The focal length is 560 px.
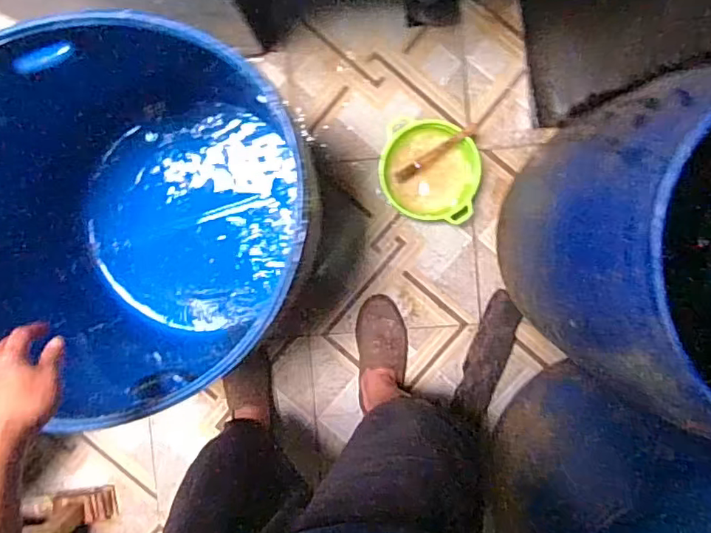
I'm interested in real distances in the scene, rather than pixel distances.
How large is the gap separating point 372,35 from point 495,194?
1.511 ft

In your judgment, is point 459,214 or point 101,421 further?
point 459,214

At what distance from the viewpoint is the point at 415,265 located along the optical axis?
4.274 feet

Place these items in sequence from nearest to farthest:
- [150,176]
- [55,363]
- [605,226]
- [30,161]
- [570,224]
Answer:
[55,363] < [605,226] < [570,224] < [30,161] < [150,176]

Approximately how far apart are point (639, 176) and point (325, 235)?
807 millimetres

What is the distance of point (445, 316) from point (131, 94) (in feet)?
2.846

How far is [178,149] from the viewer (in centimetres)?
127.0

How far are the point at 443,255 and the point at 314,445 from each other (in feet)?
1.777

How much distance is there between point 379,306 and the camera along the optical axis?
130.5 centimetres

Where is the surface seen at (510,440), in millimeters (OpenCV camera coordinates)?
(309, 347, 1146)

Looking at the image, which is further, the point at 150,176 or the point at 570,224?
the point at 150,176

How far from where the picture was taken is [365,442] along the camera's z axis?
0.869 m

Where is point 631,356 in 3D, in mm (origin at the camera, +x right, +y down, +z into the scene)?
(304, 100, 638)

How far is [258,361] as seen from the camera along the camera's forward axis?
1.311 m

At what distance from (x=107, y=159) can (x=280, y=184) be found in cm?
39.4

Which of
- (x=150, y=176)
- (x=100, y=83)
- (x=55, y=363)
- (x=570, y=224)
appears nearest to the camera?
(x=55, y=363)

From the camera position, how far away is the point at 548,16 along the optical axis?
1.092 metres

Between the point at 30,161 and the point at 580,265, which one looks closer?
the point at 580,265

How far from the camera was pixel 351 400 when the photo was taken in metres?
1.314

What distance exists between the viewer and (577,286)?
0.701 m

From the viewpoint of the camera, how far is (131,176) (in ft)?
4.125

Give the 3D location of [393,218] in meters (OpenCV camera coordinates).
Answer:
(0.087, -0.110, 1.284)

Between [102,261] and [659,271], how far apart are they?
113.0 cm
